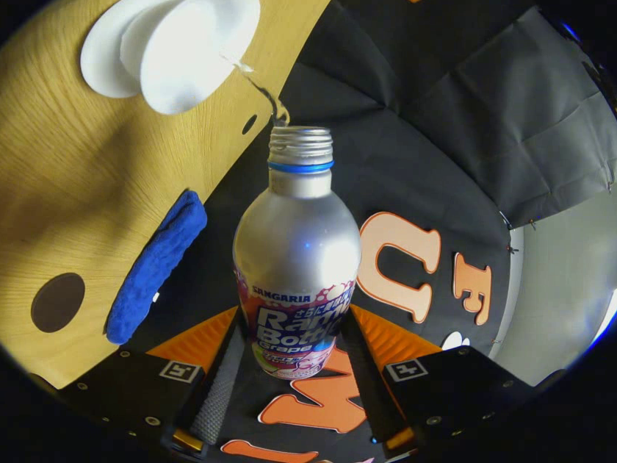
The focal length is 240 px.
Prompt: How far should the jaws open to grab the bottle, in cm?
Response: 5.5 cm

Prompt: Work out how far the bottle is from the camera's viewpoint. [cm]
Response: 9.1 cm

